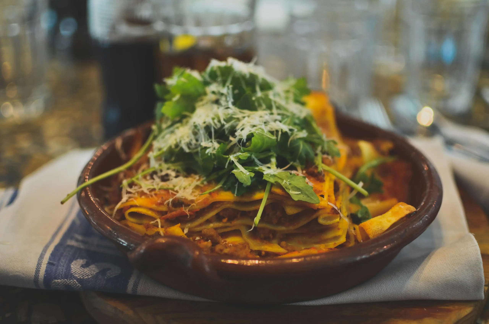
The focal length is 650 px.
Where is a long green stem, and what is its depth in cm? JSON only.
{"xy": [114, 170], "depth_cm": 36.2}
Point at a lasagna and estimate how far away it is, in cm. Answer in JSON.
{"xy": [256, 168], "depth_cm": 33.5}
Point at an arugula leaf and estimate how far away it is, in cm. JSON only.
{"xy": [294, 186], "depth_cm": 32.7}
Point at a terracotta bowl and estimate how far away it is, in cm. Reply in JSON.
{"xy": [266, 271], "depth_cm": 29.6}
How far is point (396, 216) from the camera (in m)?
0.33
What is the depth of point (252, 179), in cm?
33.3
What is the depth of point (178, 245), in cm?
29.5
